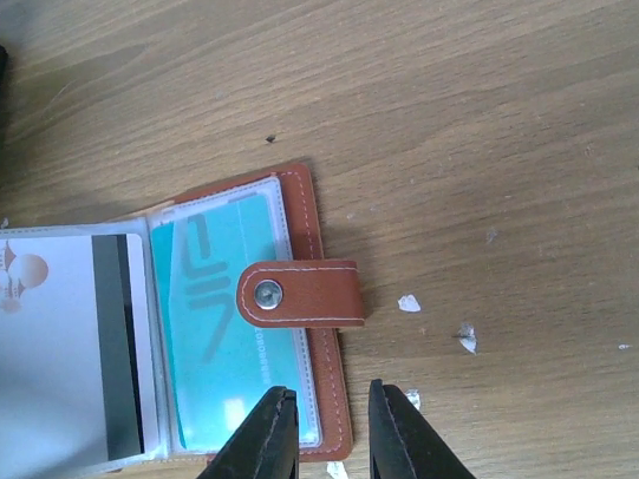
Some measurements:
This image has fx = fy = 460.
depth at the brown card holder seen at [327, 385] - 15.3 cm
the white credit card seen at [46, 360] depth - 16.7 cm
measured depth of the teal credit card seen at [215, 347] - 16.7 cm
